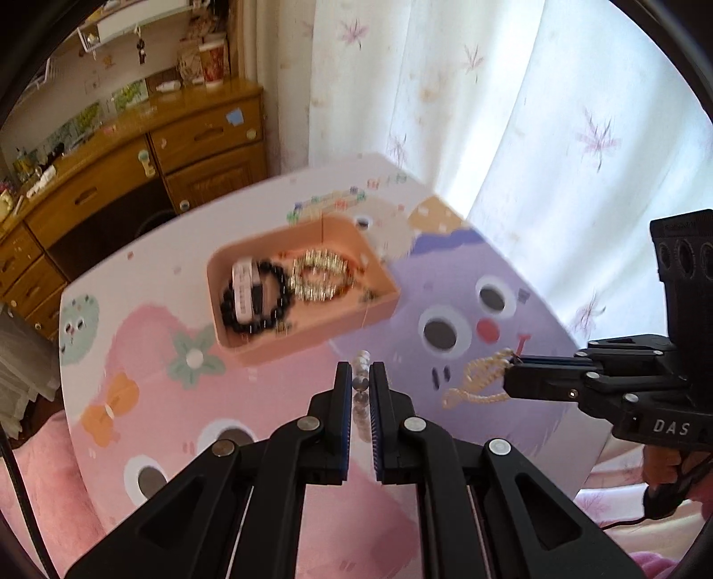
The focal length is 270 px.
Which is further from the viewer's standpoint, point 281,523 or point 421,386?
point 421,386

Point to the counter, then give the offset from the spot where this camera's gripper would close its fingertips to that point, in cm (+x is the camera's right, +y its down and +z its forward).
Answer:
(147,285), offset (-27.7, -5.7, 16.0)

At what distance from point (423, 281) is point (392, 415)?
0.270 meters

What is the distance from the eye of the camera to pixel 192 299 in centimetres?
28.8

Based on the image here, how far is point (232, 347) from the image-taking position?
0.254m

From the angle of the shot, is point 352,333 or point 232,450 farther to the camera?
point 352,333

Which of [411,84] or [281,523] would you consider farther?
[411,84]

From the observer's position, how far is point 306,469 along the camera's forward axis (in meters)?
0.065

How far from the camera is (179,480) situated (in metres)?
0.049

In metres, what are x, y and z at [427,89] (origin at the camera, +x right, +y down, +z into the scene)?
(0.107, -0.317, 0.307)

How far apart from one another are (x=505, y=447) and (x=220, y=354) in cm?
27.1

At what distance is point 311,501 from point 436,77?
1.740ft

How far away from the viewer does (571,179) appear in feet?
0.721

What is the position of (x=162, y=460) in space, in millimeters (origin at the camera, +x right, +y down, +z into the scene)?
(-194, 159, 191)

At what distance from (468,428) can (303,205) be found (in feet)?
1.200

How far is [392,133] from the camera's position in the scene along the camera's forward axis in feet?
1.447

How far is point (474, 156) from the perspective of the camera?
33.1 centimetres

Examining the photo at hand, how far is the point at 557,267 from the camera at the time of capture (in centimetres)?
30.4
